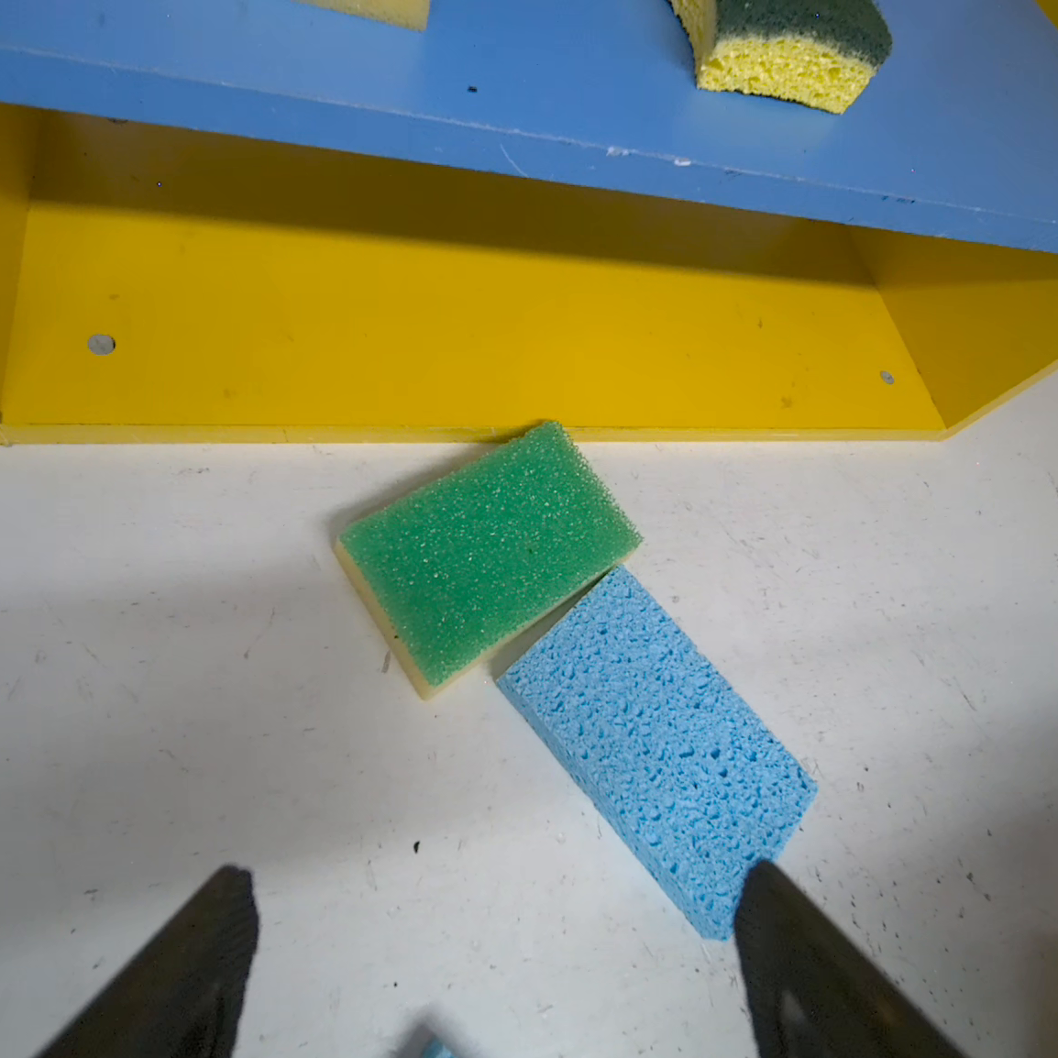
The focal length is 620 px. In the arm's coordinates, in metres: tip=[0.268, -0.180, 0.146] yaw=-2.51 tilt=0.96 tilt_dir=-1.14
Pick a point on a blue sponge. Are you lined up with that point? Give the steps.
Blue sponge: pixel (633, 708)
Going straight down, the gripper lands at: (374, 882)
Error right in the image ≈ 0.097 m
Error up in the image ≈ 0.058 m
Image right, in the arm's axes = (cos(yaw), sin(yaw)) = (cos(-2.51), sin(-2.51)) = (-0.807, -0.590)
Image up, in the arm's axes = (-sin(yaw), cos(yaw)) = (0.590, -0.807)
Move = error right × image right + error up × image up = 0.097 × (-0.807, -0.590) + 0.058 × (0.590, -0.807) = (-0.044, -0.104) m
New position = tip + move = (0.268, -0.180) + (-0.044, -0.104) = (0.224, -0.284) m
Distance to move = √((-0.044)² + (-0.104)²) = 0.113 m
Lined up (within 0.02 m)? 0.113 ≥ 0.02, so no
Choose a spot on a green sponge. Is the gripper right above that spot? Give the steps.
Green sponge: pixel (505, 536)
Going straight down, the gripper lands at: (374, 882)
Error right in the image ≈ 0.042 m
Error up in the image ≈ 0.120 m
Image right, in the arm's axes = (cos(yaw), sin(yaw)) = (cos(-2.51), sin(-2.51)) = (-0.807, -0.590)
Image up, in the arm's axes = (-sin(yaw), cos(yaw)) = (0.590, -0.807)
Move = error right × image right + error up × image up = 0.042 × (-0.807, -0.590) + 0.120 × (0.590, -0.807) = (0.037, -0.122) m
New position = tip + move = (0.268, -0.180) + (0.037, -0.122) = (0.305, -0.302) m
Distance to move = √(0.037² + (-0.122)²) = 0.127 m
Lined up (within 0.02 m)? 0.127 ≥ 0.02, so no
